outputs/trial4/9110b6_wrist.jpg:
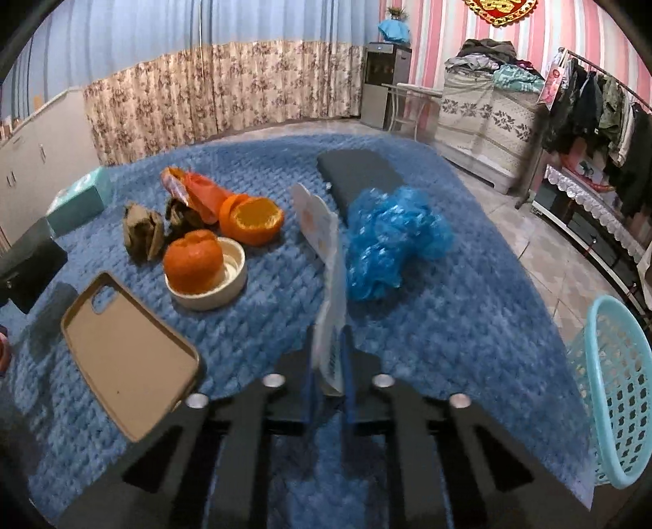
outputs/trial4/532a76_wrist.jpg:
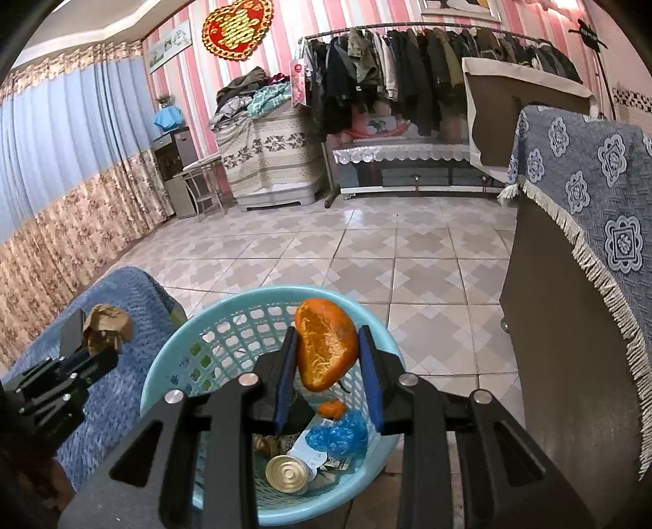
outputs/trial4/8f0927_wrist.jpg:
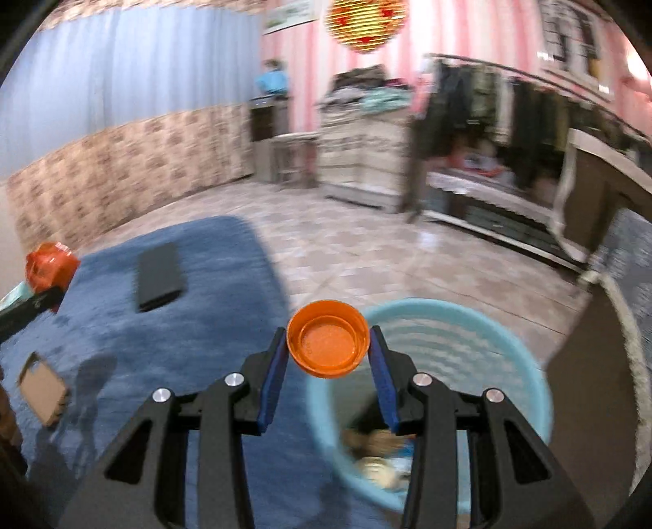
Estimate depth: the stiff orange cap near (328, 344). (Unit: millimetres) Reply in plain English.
Seen from the camera, the stiff orange cap near (328, 344) lies at a depth of 124 mm.
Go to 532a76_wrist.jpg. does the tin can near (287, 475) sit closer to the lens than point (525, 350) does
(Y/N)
Y
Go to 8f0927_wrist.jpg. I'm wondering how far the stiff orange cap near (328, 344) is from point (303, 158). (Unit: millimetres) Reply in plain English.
Measured point to point, point (303, 158) and the stiff orange cap near (328, 344) are 2709 mm apart.
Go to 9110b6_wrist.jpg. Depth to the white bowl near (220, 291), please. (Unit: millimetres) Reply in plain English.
The white bowl near (220, 291) is at a depth of 152 mm.
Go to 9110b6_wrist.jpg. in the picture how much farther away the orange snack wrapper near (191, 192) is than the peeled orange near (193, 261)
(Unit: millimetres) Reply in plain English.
Depth-wise, the orange snack wrapper near (191, 192) exceeds the peeled orange near (193, 261) by 48 mm.
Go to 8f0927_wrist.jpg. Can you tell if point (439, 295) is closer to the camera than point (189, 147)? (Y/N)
Y
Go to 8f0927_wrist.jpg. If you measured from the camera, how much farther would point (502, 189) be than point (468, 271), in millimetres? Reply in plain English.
Taking point (468, 271) as the reference, point (502, 189) is farther away by 205 mm.
